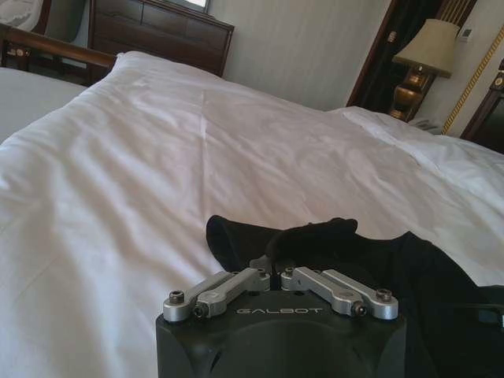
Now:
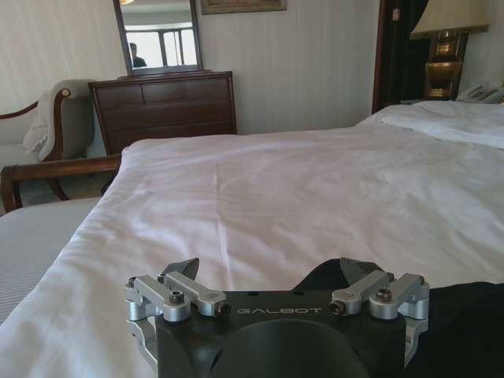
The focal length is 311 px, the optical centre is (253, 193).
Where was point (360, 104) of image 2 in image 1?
[335, 103]
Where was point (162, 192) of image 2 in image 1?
[157, 90]
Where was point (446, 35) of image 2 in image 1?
[420, 69]
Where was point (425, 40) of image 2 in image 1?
[405, 68]
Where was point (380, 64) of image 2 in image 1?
[364, 75]
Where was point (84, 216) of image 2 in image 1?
[71, 95]
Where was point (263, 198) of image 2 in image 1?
[235, 119]
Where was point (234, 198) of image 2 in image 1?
[214, 111]
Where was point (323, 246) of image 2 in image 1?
[267, 152]
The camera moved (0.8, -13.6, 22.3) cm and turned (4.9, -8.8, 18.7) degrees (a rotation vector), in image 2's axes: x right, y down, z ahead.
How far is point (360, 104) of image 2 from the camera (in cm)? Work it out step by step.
In image 1: (335, 103)
Lens distortion: small
Without the rotation = (335, 103) rotated by (-4.9, 8.8, -18.7) degrees = (355, 98)
Disparity in y = 98 - 104 = -6 px, too small to triangulate
Depth by eye ≈ 336.3 cm
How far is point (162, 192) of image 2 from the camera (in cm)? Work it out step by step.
In image 1: (157, 90)
Lens distortion: small
Without the rotation = (157, 90) rotated by (-4.9, 8.8, -18.7) degrees = (186, 148)
Disparity in y = 148 - 192 = -44 px
Pixels from centre = 148 - 193 = -45 px
Depth = (focal length × move down - pixels from centre × move ahead) / disparity = (311 × (-13.6) - (-45) × 22.3) / (-44) = (-4229.6 - (-1003.5)) / (-44) = -3226.1 / (-44) = 73.3 cm
